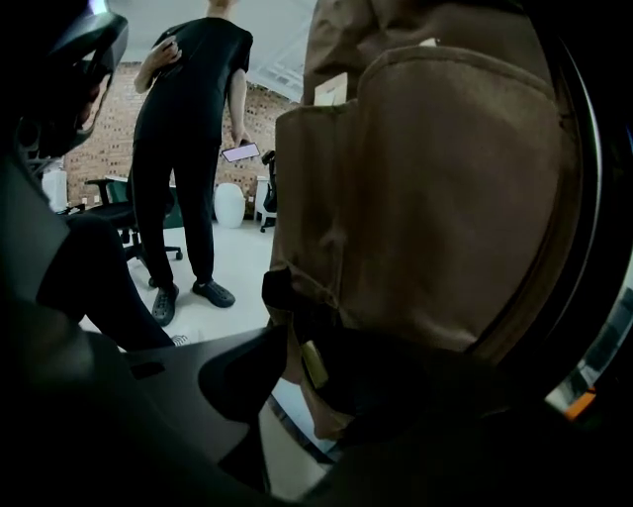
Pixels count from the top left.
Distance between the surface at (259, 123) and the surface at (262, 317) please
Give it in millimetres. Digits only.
3174
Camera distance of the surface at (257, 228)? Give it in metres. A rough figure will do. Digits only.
2.46
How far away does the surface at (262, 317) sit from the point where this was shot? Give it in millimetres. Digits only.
800
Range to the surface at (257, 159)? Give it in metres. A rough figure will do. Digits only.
2.50
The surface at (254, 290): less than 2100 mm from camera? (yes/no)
Yes
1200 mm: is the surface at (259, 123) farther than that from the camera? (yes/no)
Yes
